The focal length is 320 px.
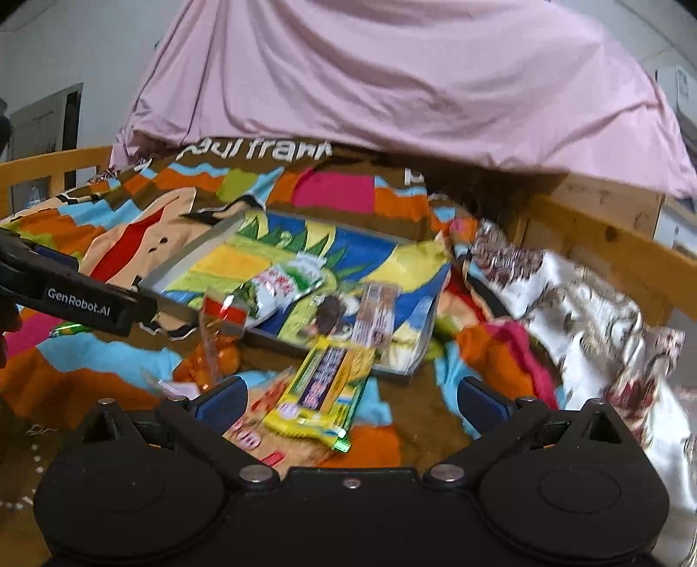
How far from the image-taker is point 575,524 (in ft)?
0.111

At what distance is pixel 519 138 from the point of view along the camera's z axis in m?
0.535

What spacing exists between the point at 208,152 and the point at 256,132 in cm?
13.0

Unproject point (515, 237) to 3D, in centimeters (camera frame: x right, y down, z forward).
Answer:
(37.1, -14.4, 66.6)

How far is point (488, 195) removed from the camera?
0.810m

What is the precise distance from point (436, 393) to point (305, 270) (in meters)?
0.229

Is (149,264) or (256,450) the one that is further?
(149,264)

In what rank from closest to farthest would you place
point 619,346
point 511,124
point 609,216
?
1. point 619,346
2. point 609,216
3. point 511,124

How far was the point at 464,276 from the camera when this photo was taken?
1.398ft

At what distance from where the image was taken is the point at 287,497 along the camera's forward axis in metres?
0.049

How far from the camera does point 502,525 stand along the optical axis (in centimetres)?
3.9

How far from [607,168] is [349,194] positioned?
1.725 feet

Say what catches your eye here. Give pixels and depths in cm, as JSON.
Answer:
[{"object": "biscuit pack", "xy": [256, 431], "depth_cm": 19.1}, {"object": "floral satin cloth", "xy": [587, 305], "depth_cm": 29.6}, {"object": "yellow packet", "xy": [326, 384], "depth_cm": 22.7}]

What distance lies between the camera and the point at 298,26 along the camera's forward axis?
2.066ft

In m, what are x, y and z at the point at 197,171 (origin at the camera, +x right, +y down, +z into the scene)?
(-0.317, -0.265, 0.578)

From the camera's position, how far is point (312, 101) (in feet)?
2.171

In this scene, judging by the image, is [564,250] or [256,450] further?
[564,250]

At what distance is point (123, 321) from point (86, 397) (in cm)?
12.8
